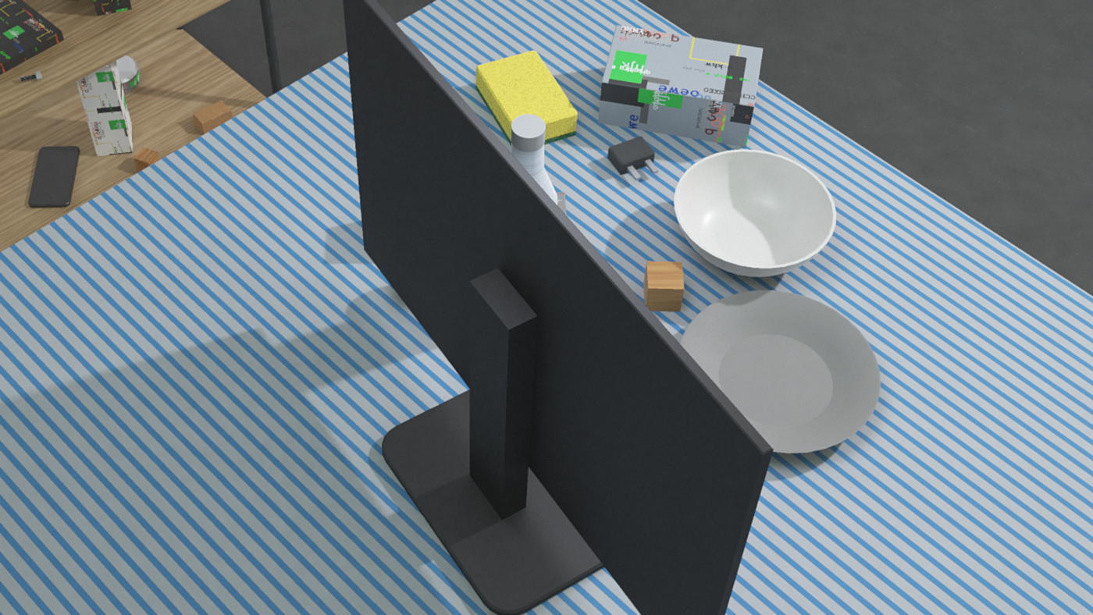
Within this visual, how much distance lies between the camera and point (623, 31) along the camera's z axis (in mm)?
1615

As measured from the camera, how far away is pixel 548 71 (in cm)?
160.9

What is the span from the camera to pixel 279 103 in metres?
1.608

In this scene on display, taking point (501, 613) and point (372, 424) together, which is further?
point (372, 424)

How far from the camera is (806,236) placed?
4.892 feet

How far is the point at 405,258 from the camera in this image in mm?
1285

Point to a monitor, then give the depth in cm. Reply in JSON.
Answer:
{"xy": [538, 367], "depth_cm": 111.8}

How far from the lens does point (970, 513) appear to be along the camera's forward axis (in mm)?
1307

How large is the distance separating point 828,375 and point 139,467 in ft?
2.132

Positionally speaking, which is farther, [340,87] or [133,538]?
[340,87]

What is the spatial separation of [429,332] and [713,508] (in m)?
0.435

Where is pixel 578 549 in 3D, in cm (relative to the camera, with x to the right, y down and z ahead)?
(2.7, 21.0, 125.6)

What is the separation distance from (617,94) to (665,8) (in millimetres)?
1450

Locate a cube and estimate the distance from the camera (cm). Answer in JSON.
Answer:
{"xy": [663, 286], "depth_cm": 141.7}

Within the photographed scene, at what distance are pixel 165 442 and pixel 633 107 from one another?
0.617 meters

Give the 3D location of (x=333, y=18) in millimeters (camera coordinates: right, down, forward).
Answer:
(-426, -580, 2899)

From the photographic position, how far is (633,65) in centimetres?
158.0

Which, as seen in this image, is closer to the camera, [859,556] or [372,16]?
[372,16]

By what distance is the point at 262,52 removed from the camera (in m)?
2.825
